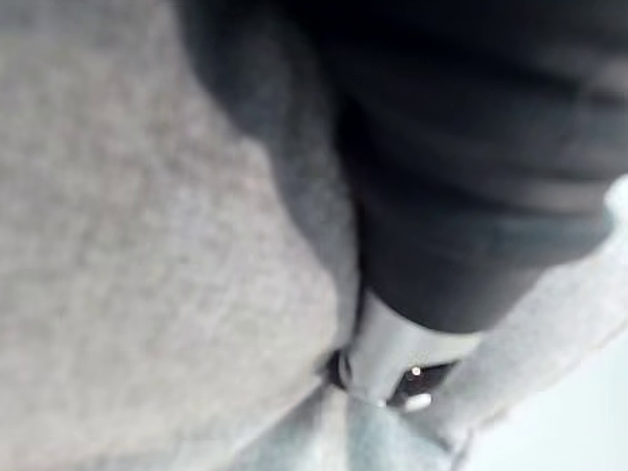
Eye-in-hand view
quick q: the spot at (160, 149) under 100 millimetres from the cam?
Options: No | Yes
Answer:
Yes
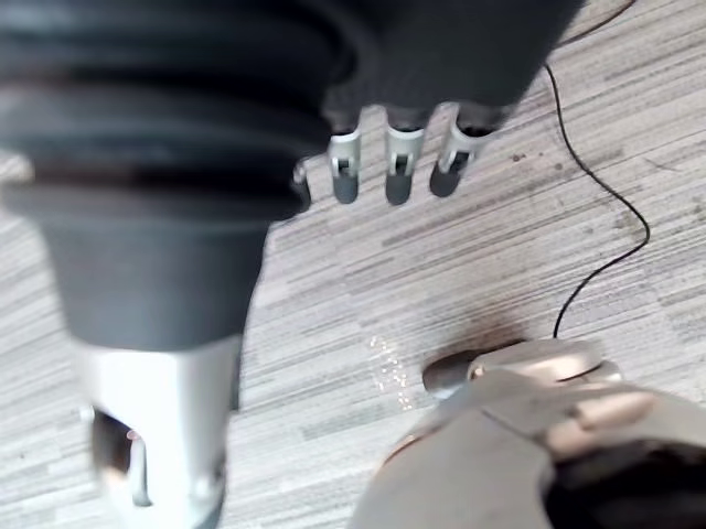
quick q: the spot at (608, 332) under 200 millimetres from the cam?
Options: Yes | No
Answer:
No
